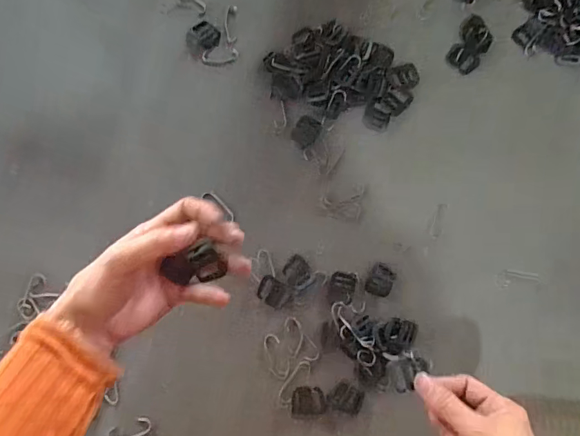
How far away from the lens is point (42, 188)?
459 mm

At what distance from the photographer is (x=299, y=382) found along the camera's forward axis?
0.43 meters

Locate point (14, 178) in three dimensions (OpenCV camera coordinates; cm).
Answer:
(-28.2, -4.0, 45.6)

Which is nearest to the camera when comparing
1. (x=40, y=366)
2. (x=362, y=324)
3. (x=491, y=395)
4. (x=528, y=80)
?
(x=40, y=366)

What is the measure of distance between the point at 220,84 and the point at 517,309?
383mm

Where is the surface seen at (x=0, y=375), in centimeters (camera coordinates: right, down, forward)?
(-17.9, 9.7, 27.5)

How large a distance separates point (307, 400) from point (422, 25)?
412 millimetres

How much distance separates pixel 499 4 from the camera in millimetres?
482

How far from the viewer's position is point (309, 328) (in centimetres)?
43.5

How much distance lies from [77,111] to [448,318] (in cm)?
44.0

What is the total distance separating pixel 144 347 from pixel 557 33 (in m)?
0.53

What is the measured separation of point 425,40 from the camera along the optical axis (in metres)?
0.49

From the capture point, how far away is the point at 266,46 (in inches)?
18.82

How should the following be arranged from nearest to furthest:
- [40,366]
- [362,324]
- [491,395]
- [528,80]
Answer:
[40,366]
[491,395]
[362,324]
[528,80]

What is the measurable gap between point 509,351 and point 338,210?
0.22m

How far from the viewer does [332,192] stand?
0.46m

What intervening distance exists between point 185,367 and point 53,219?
0.20 meters

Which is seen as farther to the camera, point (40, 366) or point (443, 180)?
point (443, 180)

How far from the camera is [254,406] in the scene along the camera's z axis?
0.43m

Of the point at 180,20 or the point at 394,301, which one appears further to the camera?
the point at 180,20

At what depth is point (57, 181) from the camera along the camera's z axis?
1.515ft

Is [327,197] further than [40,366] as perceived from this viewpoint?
Yes

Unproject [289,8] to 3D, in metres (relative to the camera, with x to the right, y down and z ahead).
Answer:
(-0.001, -0.227, 0.483)
